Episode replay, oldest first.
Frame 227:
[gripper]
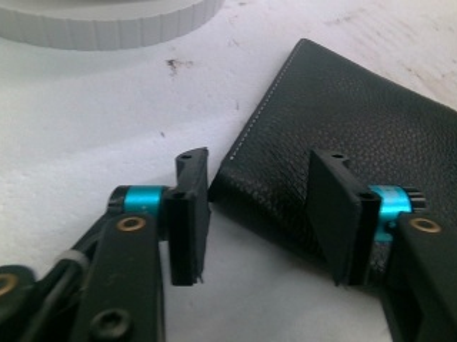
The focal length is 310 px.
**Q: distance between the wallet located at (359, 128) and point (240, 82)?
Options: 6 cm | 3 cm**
6 cm

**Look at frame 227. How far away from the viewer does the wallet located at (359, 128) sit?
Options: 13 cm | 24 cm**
13 cm

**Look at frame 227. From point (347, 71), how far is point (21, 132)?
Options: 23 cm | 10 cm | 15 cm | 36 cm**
15 cm

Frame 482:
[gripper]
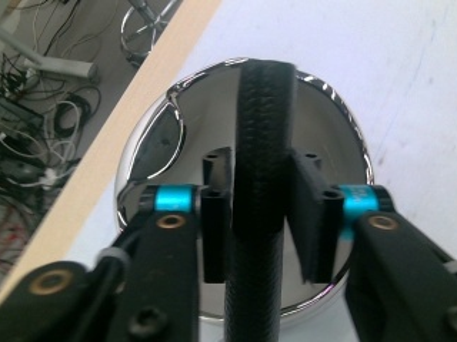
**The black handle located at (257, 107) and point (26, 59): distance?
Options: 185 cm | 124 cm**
185 cm

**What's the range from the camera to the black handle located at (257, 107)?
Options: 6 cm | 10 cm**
10 cm

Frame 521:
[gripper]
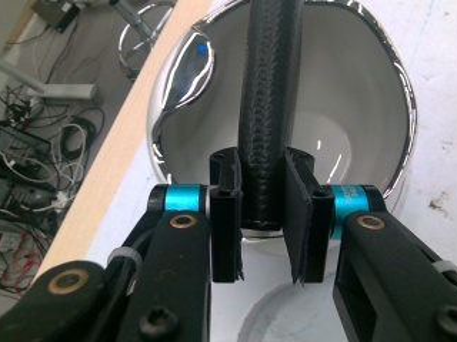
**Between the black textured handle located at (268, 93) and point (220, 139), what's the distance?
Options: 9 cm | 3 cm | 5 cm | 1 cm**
9 cm

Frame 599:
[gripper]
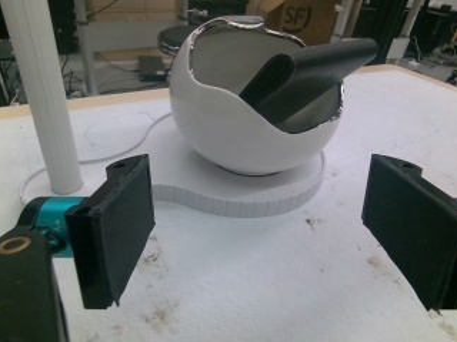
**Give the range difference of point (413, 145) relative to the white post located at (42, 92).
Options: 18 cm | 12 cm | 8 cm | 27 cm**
18 cm

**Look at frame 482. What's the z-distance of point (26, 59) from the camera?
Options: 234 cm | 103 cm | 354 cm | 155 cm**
155 cm

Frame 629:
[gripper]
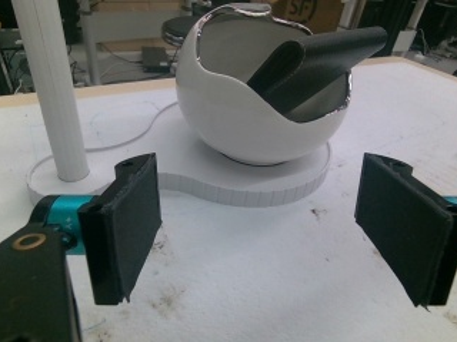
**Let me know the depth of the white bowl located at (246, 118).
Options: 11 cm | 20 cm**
20 cm

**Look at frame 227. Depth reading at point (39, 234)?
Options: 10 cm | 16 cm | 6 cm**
10 cm

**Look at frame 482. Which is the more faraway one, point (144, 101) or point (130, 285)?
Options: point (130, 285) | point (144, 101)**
point (144, 101)

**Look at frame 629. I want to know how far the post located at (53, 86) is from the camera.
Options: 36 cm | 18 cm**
18 cm

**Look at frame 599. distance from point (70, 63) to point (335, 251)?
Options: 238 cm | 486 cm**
238 cm

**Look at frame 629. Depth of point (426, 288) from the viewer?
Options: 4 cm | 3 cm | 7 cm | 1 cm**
7 cm

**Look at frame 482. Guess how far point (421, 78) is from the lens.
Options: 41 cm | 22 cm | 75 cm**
22 cm

